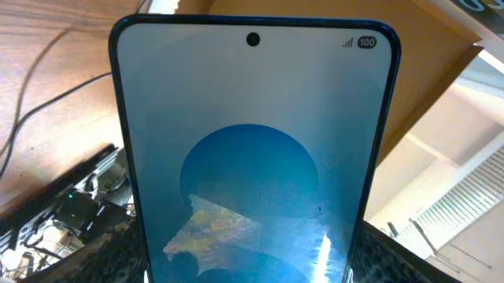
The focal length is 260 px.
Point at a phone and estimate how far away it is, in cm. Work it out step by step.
Position in the image: (254, 94)
Opposite edges: (125, 148), (378, 149)
Span in pixels = √((378 − 125)² + (149 − 148)²) = 253 px
True span ≈ 7.7 cm
Depth = focal length × true span / span in pixels = 260 × 7.7 / 253 = 7.9 cm
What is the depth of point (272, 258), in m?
0.093
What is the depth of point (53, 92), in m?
0.348
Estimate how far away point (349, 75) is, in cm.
7.0
